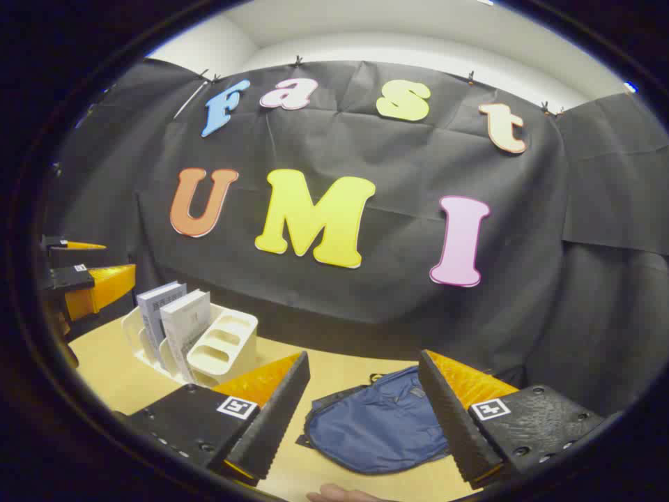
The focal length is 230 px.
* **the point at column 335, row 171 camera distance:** 69.0 centimetres
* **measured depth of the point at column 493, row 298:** 55.8 centimetres
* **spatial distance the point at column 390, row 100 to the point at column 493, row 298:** 87.1 centimetres
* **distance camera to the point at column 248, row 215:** 73.2 centimetres
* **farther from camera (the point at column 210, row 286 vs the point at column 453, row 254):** the point at column 210, row 286
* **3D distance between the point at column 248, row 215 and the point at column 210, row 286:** 32.2 centimetres
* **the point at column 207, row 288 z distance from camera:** 74.7 centimetres
